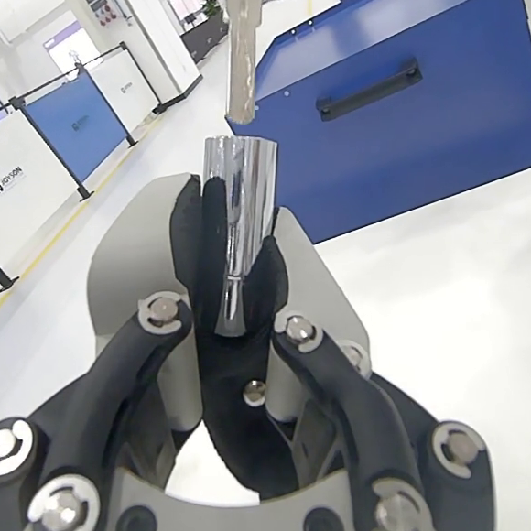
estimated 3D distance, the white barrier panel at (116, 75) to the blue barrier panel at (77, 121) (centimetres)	137
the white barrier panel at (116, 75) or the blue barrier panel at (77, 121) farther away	white barrier panel
